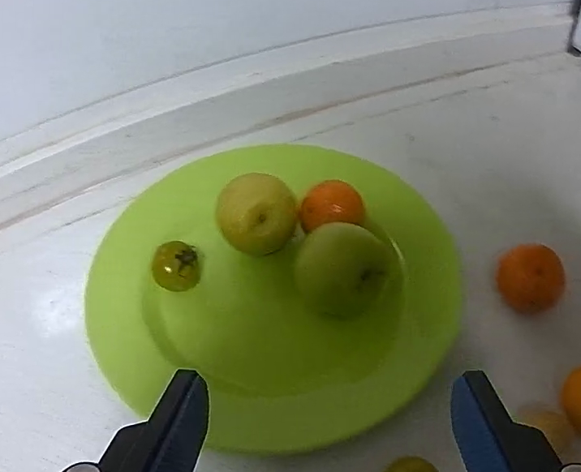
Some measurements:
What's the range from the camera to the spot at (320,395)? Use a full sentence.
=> The distance from the camera to the spot at (320,395) is 23.9 cm.
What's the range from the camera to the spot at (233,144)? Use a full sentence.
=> The distance from the camera to the spot at (233,144) is 39.7 cm.
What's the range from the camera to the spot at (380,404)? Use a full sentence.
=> The distance from the camera to the spot at (380,404) is 22.7 cm.
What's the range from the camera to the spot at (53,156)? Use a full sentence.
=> The distance from the camera to the spot at (53,156) is 33.9 cm.
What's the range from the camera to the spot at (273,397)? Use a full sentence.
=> The distance from the camera to the spot at (273,397) is 24.4 cm.
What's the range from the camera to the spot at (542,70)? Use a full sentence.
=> The distance from the camera to the spot at (542,70) is 47.7 cm.
